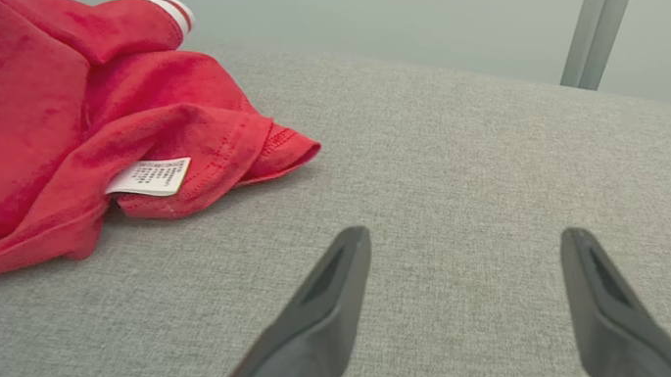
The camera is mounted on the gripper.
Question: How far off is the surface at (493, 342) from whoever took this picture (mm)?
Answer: 186 millimetres

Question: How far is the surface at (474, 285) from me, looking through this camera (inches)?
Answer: 8.2 inches

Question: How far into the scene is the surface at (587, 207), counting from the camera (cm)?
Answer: 25.0 centimetres

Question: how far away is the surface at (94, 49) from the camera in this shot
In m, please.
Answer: 0.281 metres

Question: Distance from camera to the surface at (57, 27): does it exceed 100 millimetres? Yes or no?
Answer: yes

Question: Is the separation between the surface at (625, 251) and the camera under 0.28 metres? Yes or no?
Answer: yes

